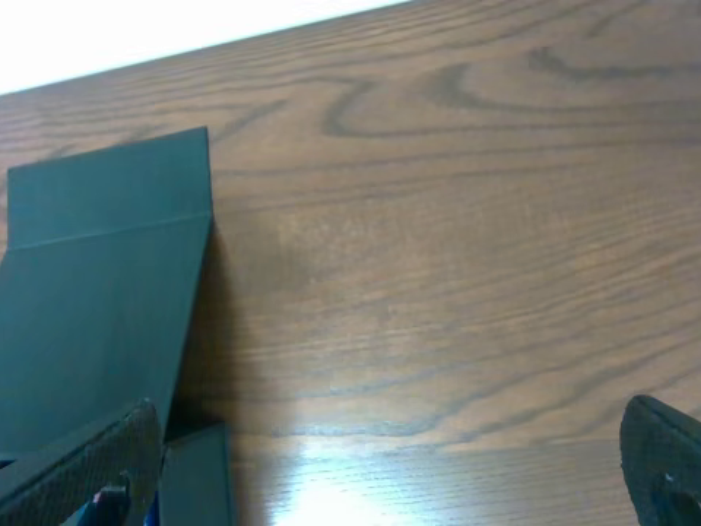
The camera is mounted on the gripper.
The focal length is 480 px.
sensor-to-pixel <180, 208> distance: 41 centimetres.
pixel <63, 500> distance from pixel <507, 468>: 31 centimetres.
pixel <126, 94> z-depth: 44 centimetres.
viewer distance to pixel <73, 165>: 44 centimetres.
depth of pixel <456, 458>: 33 centimetres.
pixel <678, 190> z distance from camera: 31 centimetres.
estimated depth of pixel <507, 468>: 32 centimetres.
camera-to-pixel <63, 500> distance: 7 centimetres.
